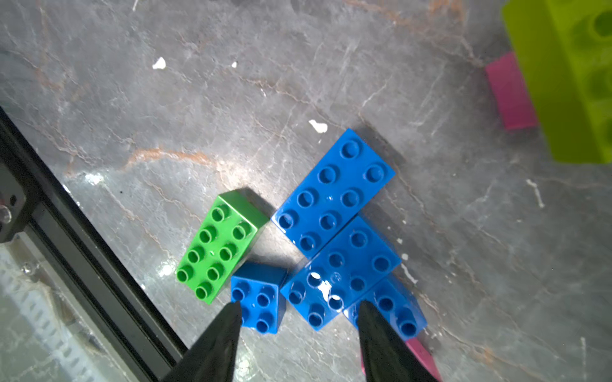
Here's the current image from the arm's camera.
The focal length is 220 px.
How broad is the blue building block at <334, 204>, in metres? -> 0.031 metres
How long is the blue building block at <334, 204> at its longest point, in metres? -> 0.064 metres
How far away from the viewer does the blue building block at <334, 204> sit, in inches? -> 4.5 inches
